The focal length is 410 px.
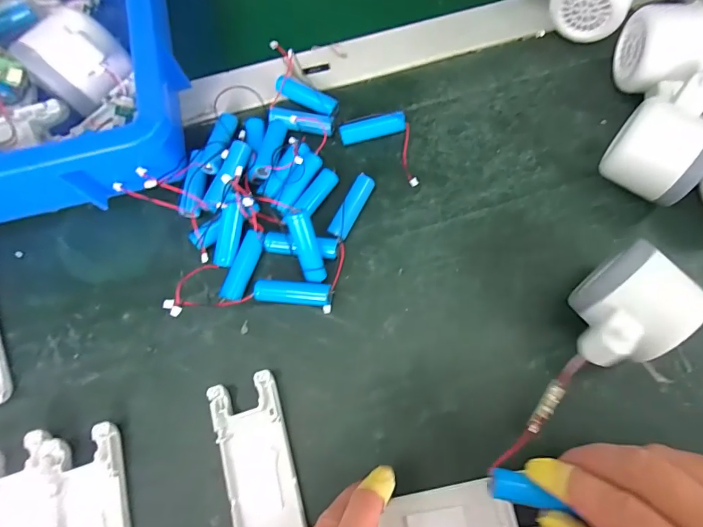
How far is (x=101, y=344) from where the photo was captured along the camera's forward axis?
294 millimetres

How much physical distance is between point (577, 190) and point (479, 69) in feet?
0.433

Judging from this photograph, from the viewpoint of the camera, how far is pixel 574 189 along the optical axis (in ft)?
0.967

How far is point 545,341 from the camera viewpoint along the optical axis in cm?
26.4

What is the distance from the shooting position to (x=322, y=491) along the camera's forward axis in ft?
0.826

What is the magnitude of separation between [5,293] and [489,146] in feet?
1.190

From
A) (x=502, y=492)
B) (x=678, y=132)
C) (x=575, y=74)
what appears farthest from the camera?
(x=575, y=74)

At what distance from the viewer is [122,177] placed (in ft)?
0.983

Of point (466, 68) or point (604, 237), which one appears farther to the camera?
point (466, 68)

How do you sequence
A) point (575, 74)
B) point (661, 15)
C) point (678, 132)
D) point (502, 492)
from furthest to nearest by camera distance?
point (575, 74), point (661, 15), point (678, 132), point (502, 492)

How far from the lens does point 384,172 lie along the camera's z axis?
316 mm

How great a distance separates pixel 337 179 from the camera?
1.021ft

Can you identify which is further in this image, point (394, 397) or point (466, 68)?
point (466, 68)

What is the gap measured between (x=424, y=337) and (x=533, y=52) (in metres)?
0.259

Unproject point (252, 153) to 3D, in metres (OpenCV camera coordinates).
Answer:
(-0.071, -0.081, 0.312)

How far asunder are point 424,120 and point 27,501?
35.9 cm

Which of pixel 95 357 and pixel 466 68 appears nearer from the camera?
pixel 95 357

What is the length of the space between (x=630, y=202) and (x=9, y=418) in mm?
446

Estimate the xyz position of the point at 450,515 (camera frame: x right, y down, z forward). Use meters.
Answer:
(0.060, 0.150, 0.240)

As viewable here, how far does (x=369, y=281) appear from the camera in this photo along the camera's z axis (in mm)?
291

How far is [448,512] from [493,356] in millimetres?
97

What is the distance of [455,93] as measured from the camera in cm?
33.2

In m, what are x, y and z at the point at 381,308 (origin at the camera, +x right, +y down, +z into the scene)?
(0.022, 0.031, 0.283)
